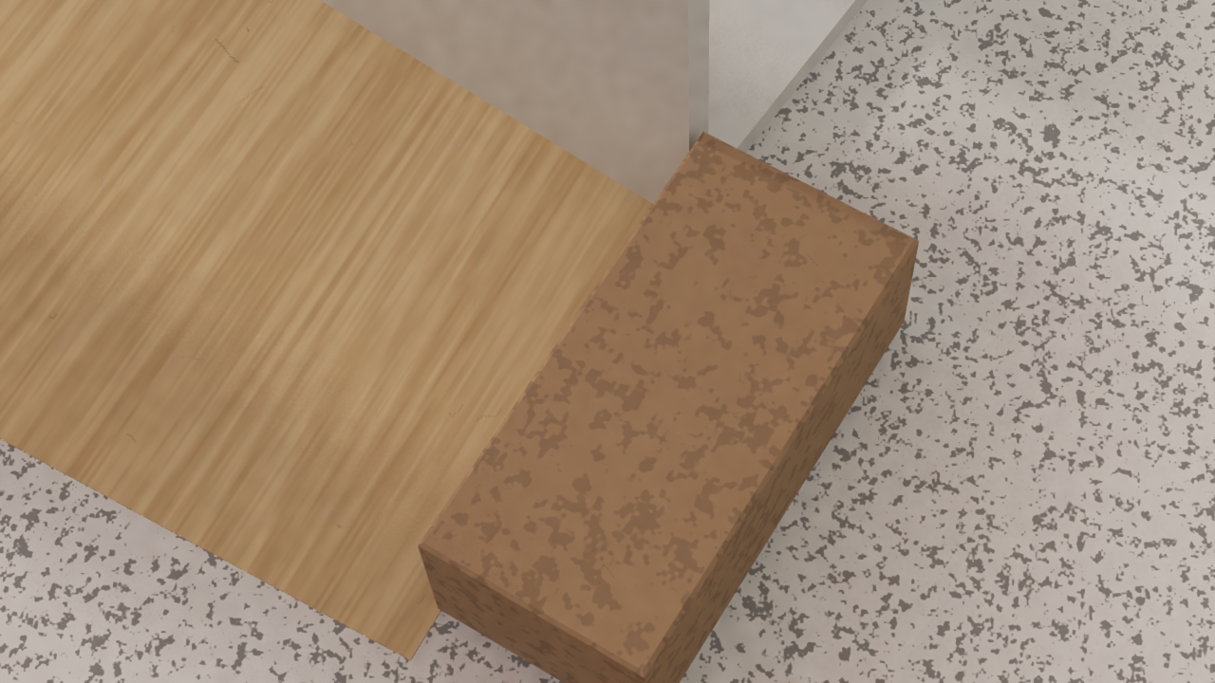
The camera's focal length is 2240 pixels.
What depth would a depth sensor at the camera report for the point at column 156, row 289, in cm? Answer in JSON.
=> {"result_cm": 47.0}
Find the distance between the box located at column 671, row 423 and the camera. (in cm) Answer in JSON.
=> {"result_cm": 41.2}
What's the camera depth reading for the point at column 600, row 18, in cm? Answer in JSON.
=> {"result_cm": 42.3}
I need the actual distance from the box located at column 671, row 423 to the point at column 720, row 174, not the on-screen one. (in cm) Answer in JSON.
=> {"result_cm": 5.4}
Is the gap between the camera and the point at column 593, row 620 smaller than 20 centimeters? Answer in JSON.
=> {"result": false}
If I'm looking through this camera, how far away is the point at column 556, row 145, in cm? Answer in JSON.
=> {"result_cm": 48.1}
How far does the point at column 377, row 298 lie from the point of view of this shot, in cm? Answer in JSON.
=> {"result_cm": 46.7}
